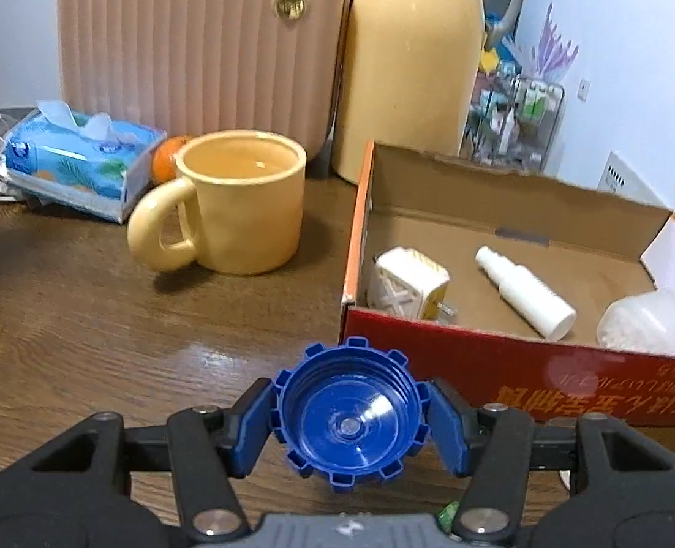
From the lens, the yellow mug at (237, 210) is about 30 cm away.
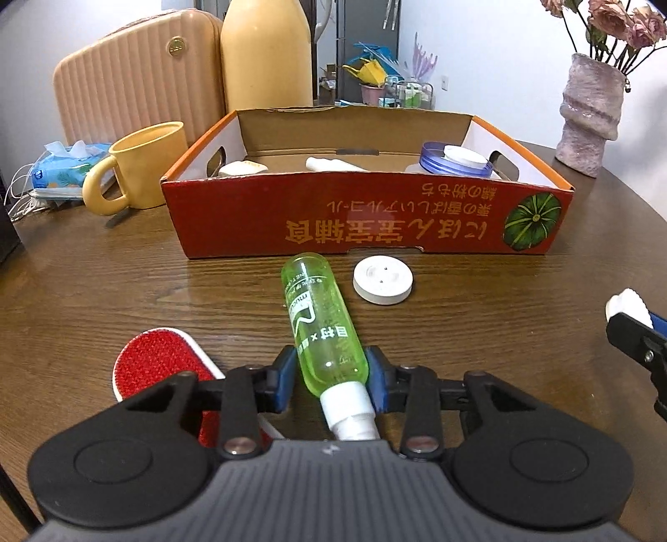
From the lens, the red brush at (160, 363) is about 13 cm away.
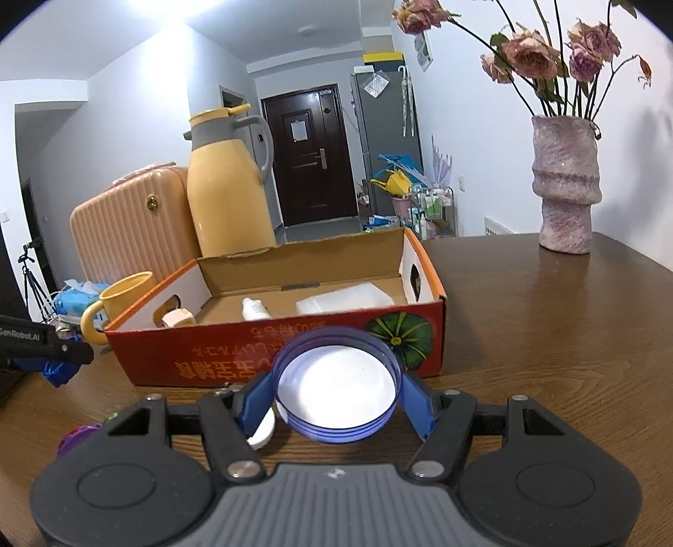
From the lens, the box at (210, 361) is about 26 cm away.
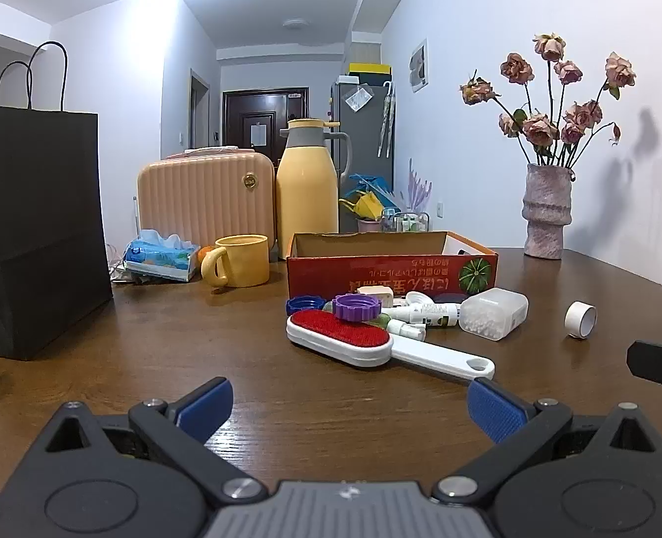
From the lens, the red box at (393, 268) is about 53 cm away.
